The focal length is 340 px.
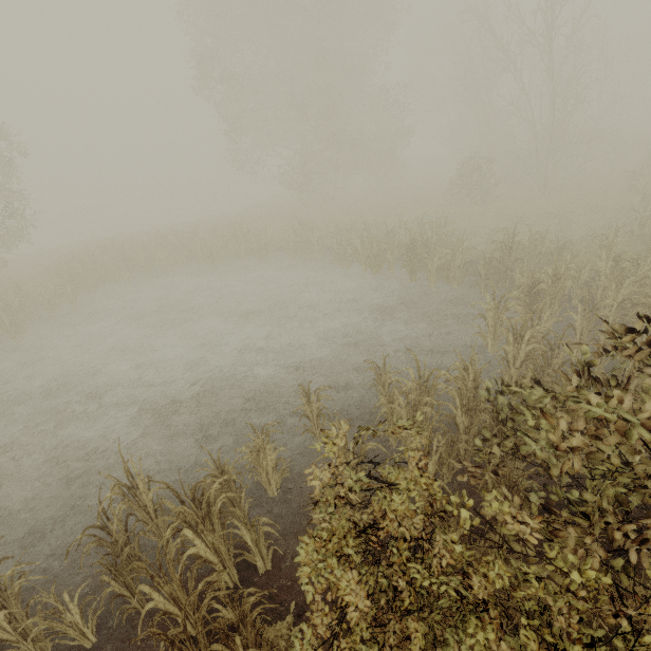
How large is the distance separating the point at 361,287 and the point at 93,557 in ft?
35.7

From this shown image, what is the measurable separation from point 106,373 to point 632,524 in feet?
39.8

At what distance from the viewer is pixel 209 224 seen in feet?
90.4

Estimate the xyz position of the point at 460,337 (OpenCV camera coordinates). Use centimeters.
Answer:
(377, 34, 946)

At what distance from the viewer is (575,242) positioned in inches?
536

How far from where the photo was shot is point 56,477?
7116 mm

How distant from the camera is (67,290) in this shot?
1573cm

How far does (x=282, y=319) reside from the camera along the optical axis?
12.1 meters

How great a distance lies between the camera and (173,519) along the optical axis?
4444 mm

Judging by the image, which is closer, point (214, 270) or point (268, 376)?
point (268, 376)

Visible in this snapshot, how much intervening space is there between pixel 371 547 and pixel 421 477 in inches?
25.5

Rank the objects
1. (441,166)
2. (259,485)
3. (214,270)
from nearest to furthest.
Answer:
(259,485)
(214,270)
(441,166)

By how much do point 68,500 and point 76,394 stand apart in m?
4.11

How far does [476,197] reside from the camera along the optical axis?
22585mm

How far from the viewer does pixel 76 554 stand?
18.3 feet

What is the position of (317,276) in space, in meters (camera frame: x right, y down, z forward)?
(-0.36, -2.23, 15.34)

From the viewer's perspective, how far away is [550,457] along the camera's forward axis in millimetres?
3208

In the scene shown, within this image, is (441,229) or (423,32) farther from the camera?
(423,32)

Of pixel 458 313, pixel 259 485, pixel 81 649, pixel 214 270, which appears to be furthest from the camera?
pixel 214 270

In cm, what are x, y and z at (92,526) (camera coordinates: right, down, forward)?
(-301, 260, 440)

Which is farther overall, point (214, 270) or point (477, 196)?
point (477, 196)

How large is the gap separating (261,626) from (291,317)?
29.5 ft
